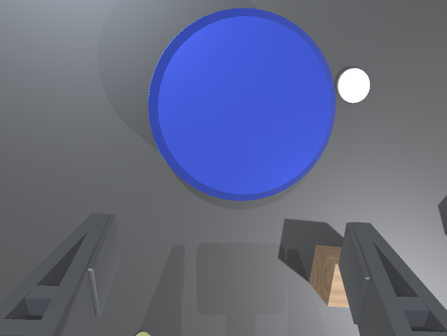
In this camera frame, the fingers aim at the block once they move down.
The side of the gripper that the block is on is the right.
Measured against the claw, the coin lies right.
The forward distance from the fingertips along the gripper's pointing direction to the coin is 0.145 metres.
